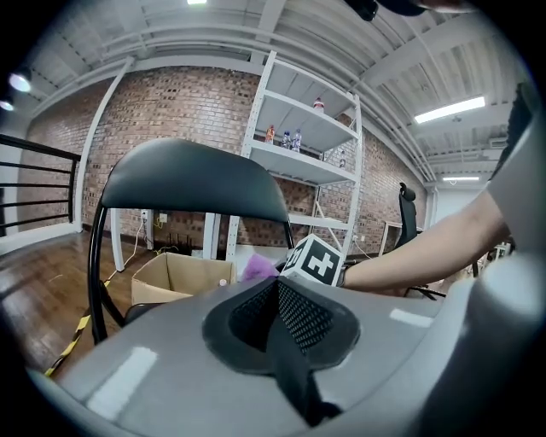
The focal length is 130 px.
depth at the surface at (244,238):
139 cm
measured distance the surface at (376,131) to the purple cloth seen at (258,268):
330 cm
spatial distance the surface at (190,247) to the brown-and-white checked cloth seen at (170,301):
Not in this picture
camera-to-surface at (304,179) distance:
144 cm
